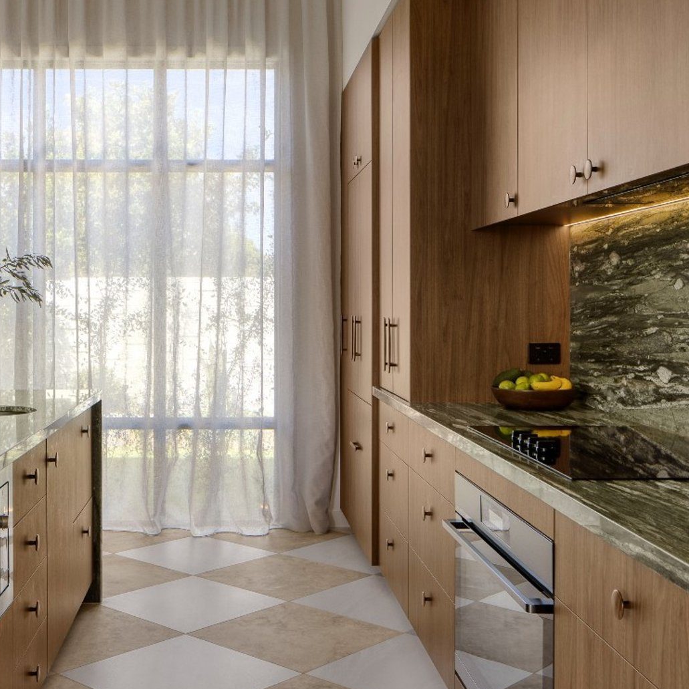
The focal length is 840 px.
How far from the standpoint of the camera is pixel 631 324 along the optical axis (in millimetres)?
2627

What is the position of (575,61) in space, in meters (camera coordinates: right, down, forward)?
(0.59, -0.72, 2.11)

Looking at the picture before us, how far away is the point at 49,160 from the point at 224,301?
121 cm

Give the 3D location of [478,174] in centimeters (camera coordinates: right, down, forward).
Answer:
(49, -62, 303)

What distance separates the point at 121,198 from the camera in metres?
4.44

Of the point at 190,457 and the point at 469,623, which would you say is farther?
the point at 190,457

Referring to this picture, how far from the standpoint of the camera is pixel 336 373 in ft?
14.9

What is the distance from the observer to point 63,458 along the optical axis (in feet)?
9.19

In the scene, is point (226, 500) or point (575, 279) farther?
point (226, 500)

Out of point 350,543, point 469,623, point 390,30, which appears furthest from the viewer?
point 350,543

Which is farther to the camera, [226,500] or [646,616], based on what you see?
[226,500]

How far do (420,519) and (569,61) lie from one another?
157cm

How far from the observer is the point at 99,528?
349 centimetres

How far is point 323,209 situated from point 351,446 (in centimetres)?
127

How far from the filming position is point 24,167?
172 inches

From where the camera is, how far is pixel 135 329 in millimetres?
4488

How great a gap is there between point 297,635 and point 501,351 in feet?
4.23

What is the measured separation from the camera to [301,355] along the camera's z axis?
4.53 m

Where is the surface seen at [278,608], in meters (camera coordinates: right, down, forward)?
(-0.27, 1.06, 3.41)

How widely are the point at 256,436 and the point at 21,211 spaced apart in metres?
1.75

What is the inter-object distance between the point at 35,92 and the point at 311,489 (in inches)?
102

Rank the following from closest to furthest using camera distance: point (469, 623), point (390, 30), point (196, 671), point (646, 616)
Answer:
1. point (646, 616)
2. point (469, 623)
3. point (196, 671)
4. point (390, 30)

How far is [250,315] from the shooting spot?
14.8ft
